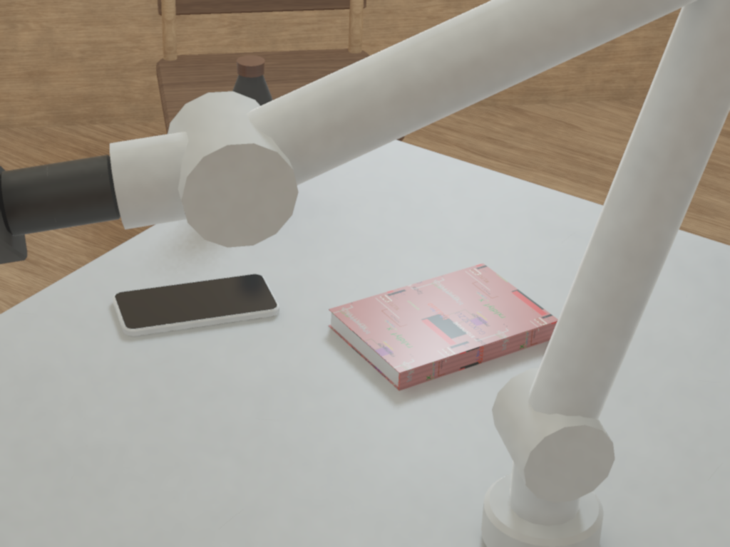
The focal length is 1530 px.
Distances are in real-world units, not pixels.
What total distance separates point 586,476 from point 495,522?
0.279ft

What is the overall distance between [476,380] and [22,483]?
0.415 metres

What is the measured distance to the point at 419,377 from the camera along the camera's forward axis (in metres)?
1.385

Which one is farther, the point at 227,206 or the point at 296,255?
the point at 296,255

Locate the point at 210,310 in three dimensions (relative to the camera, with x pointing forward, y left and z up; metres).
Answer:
(1.470, 0.148, -0.035)

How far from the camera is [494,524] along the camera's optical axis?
1174 millimetres

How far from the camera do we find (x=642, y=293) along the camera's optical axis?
107.9 cm

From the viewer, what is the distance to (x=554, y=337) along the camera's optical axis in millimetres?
1117

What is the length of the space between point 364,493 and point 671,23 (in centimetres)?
303.3

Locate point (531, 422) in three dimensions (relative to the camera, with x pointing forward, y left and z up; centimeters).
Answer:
(112.8, -12.2, -10.9)

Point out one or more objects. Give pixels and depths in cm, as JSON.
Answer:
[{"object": "book", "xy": [442, 325], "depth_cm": 143.9}]

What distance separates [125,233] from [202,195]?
99.68 inches

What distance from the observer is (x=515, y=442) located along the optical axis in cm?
113.7

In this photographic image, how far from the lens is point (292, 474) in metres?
1.269

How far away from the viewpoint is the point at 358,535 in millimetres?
1206

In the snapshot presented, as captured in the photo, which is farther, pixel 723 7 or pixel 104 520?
pixel 104 520

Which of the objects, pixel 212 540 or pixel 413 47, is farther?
pixel 212 540

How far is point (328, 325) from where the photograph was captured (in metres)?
1.468
